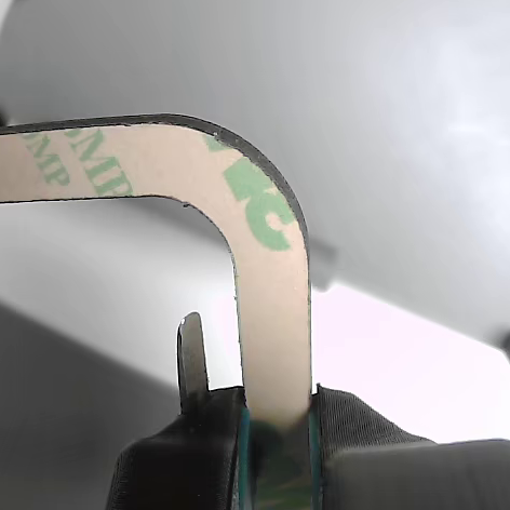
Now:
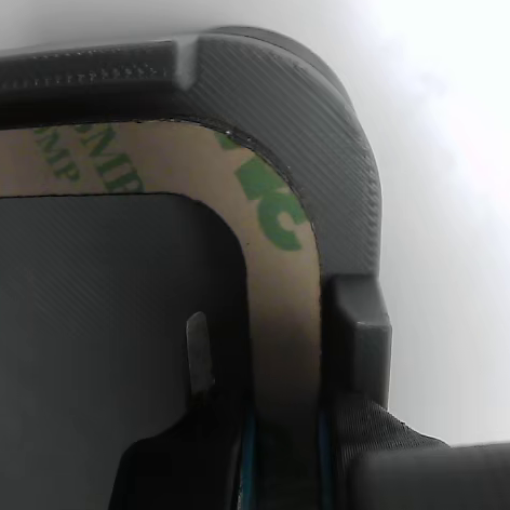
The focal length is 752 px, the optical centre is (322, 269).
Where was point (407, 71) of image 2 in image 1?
out of view
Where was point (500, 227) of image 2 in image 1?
out of view
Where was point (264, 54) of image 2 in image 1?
out of view
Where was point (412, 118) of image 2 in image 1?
out of view
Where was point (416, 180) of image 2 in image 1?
out of view
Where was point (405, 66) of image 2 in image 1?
out of view
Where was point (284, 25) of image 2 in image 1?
out of view
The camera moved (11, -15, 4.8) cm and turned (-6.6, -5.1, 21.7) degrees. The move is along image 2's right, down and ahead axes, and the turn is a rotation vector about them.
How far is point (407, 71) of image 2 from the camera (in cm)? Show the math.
Match in image 1: out of view, so can't triangulate
Depth ≈ 17.2 cm
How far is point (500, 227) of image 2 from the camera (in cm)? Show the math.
Match in image 1: out of view, so can't triangulate
Depth ≈ 18.6 cm
